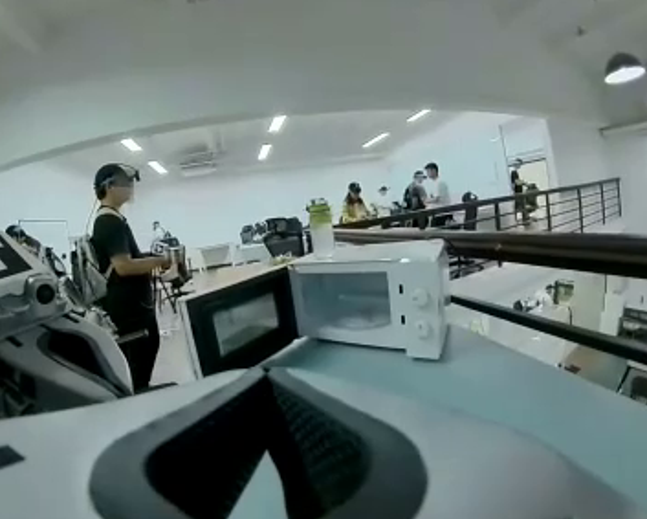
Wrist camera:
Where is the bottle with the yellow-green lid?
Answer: The bottle is on top of the white microwave.
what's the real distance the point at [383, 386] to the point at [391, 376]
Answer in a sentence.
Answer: The 3D distance between the point at [383, 386] and the point at [391, 376] comes to 1.5 inches.
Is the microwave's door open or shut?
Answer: Open
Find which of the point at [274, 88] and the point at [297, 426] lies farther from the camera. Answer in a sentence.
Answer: Of the two, the point at [274, 88] and the point at [297, 426], the farther is the point at [274, 88].
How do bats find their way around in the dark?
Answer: Many bats use echolocation, making high-pitched sounds and listening for the echoes.
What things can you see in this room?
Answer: I can see a microwave, a bottle, several people, a dark metal railing, ceiling lights and the gripper's fingers.
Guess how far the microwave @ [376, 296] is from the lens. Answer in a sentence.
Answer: The image puts the microwave @ [376, 296] at a depth of 29.8 inches.
